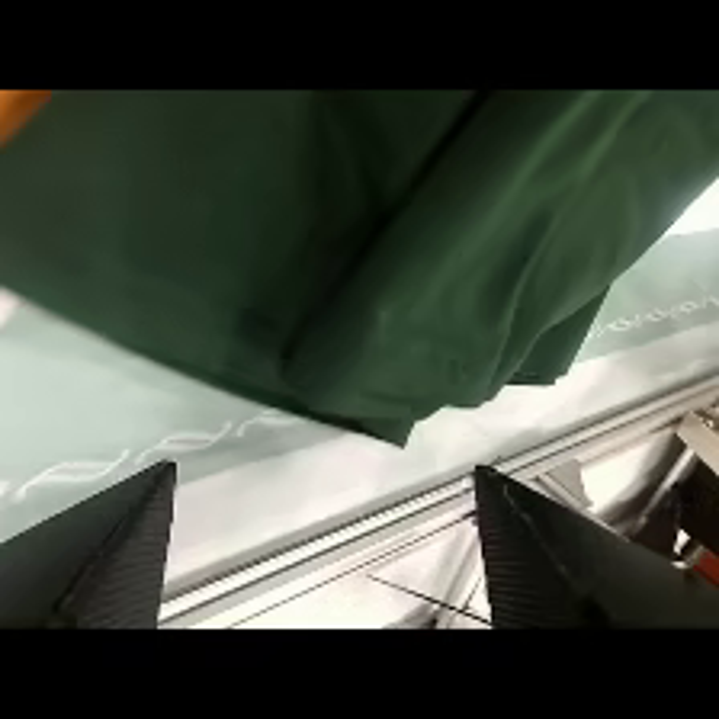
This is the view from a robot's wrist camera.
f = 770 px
Looking at pixel [418, 158] and pixel [361, 422], the camera sits closer to pixel [418, 158].
The distance between the lens and pixel [303, 415] is 0.276 m.
As for pixel [348, 126] and pixel [268, 585], the farther away is pixel [268, 585].
A straight line from pixel [595, 303] to pixel [418, 158] would be 0.167 m long.
Pixel [595, 303] is at a depth of 0.368 m.
